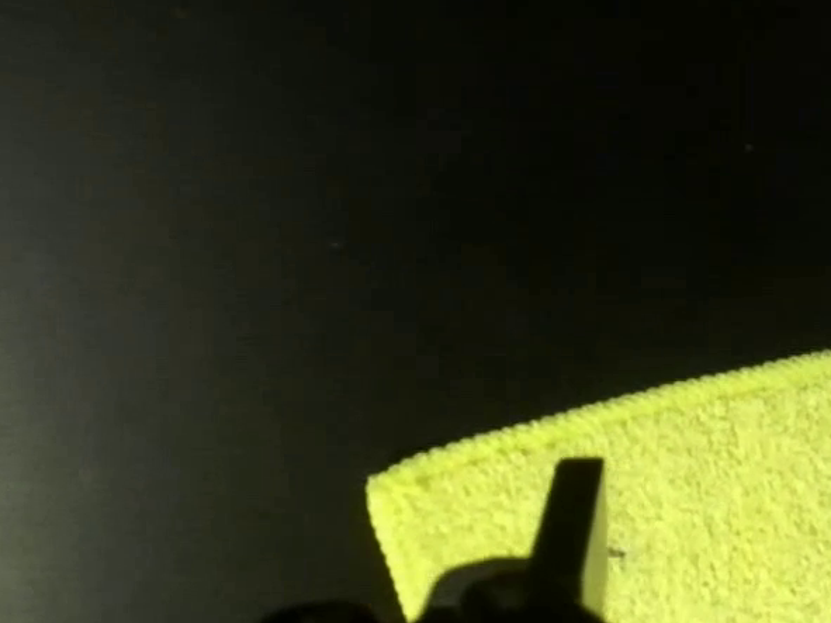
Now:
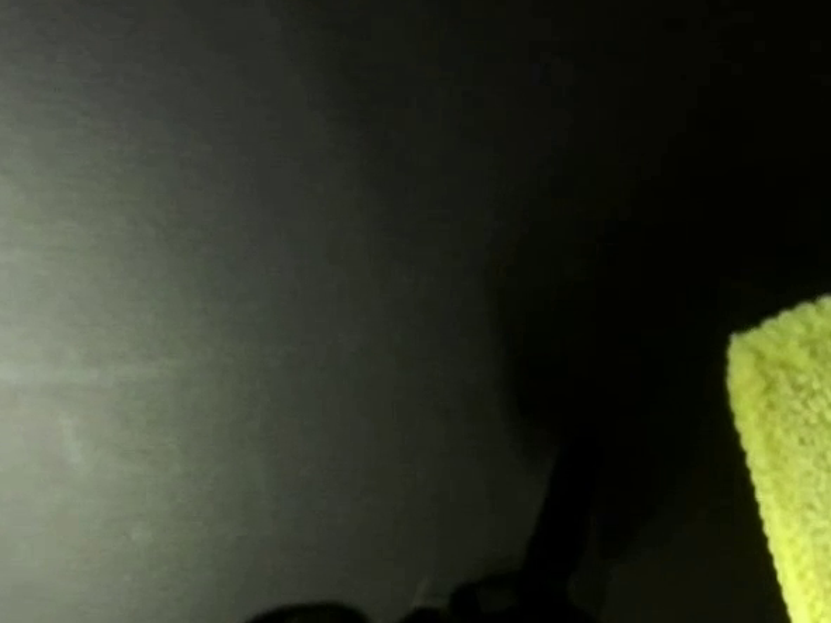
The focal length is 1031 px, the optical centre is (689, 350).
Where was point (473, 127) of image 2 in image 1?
[182, 336]
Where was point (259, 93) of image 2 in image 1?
[26, 314]
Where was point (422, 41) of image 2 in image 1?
[145, 281]
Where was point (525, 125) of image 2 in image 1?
[219, 335]
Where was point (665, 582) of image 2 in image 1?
out of view
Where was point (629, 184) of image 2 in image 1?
[295, 373]
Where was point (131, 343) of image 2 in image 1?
out of view
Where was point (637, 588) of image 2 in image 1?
out of view
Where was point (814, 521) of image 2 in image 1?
hidden
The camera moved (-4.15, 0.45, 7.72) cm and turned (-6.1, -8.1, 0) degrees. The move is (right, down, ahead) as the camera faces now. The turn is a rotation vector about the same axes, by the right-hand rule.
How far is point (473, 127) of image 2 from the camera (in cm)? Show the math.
Same point in image 1: (182, 336)
Lens distortion: small
Corrected for the turn = (182, 336) rotated by (6.1, 8.1, 0) degrees = (350, 229)
Disparity in x = 350 - 473 = -123 px
Pixels from centre = 350 - 689 = -339 px
Depth = (focal length * move right - pixels from centre * move ahead) / disparity = (1031 * (-4.15) - (-339) * 7.72) / (-123) = (-4278.65 - (-2617.08)) / (-123) = -1661.57 / (-123) = 13.5 cm
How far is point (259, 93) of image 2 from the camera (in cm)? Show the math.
Same point in image 1: (26, 314)
Lens distortion: small
Corrected for the turn = (26, 314) rotated by (6.1, 8.1, 0) degrees = (211, 210)
Disparity in y = 210 - 93 = 117 px
Pixels from centre = 210 - 350 = -140 px
Depth = (focal length * move down - pixels from centre * move ahead) / disparity = (1031 * 0.45 - (-140) * 7.72) / 117 = (463.95 - (-1080.8)) / 117 = 1544.75 / 117 = 13.2 cm
